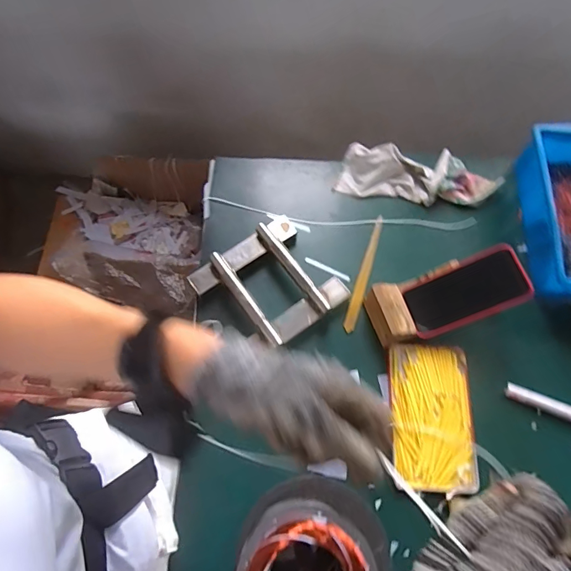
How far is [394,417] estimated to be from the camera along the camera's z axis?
62.7cm

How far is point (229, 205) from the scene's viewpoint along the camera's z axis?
734 mm

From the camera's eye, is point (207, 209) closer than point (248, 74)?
Yes

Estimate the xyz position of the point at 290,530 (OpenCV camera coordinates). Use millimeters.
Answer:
(5, 258, 449)

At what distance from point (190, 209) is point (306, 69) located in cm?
53.1

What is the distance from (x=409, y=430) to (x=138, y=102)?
3.840 feet

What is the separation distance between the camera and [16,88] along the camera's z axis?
4.040 feet

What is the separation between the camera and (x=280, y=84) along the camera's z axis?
1278 mm

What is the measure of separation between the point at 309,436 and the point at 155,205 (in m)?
1.12

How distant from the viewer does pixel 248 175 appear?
0.75 m

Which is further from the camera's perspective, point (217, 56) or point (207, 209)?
point (217, 56)

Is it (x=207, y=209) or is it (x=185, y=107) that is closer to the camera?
(x=207, y=209)

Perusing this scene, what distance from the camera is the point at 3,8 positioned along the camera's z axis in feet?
3.43

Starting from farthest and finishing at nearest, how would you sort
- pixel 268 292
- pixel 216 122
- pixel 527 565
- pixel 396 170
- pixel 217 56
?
pixel 216 122 > pixel 217 56 > pixel 396 170 > pixel 268 292 > pixel 527 565

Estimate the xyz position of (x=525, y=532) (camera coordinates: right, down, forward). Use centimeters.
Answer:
(11.9, 12.2, 21.6)

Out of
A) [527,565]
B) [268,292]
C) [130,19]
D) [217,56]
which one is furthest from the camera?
[217,56]

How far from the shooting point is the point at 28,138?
4.535 ft

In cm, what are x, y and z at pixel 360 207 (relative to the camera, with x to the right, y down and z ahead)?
(13.0, -13.5, 74.7)

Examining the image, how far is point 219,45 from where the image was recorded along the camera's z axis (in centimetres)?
118.6

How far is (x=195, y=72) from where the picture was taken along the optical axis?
1.23 metres

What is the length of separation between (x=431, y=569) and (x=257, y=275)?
1.643 feet

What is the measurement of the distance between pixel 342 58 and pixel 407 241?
28.13 inches

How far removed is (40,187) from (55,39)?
534mm
